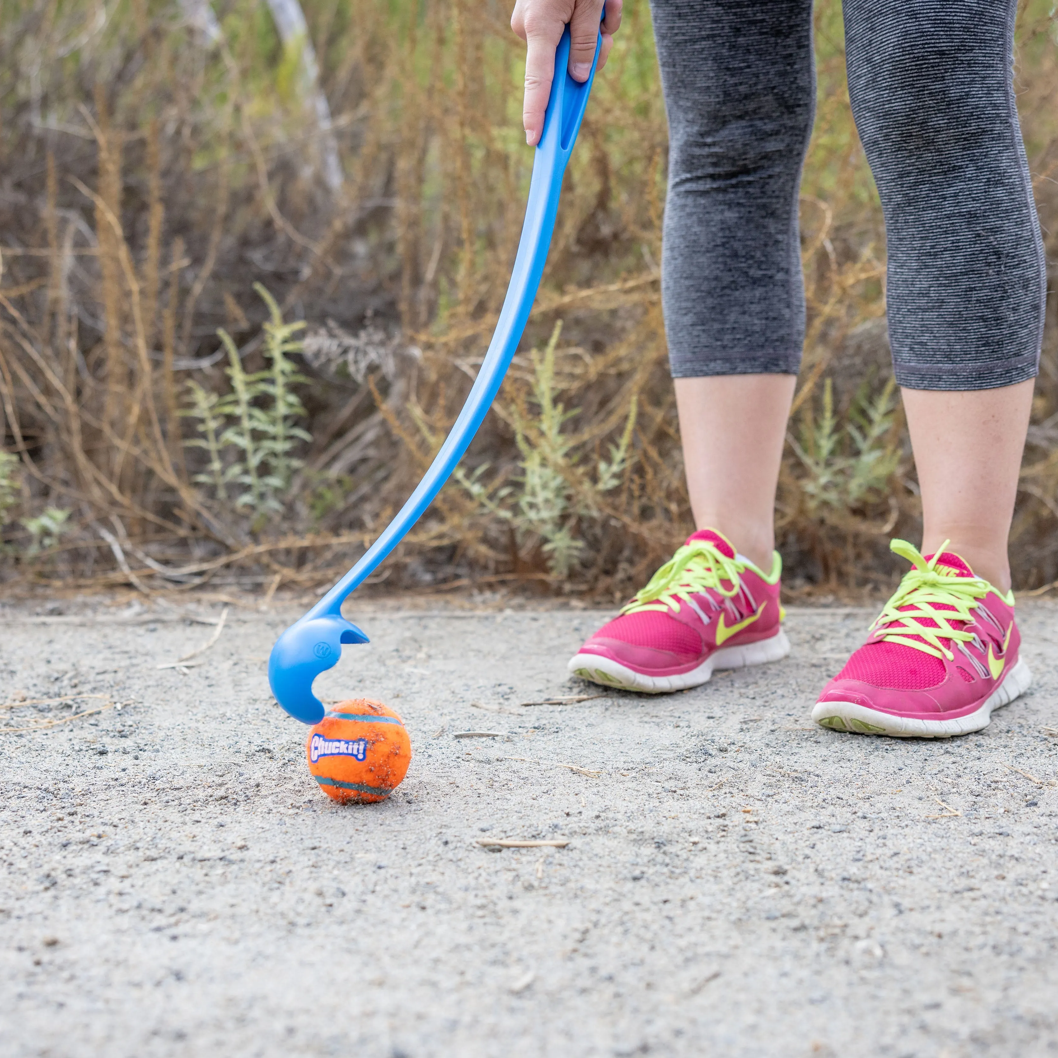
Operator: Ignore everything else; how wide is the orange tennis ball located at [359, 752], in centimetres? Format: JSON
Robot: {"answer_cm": 6.4}
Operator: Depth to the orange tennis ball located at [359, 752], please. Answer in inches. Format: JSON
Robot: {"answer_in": 43.1}
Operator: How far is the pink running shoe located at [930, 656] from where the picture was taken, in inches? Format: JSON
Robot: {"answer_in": 48.3}
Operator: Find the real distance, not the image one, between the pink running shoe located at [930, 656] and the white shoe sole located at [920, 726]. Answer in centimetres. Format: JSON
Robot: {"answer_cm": 5.4}
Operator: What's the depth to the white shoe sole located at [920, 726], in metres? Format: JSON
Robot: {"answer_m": 1.205}
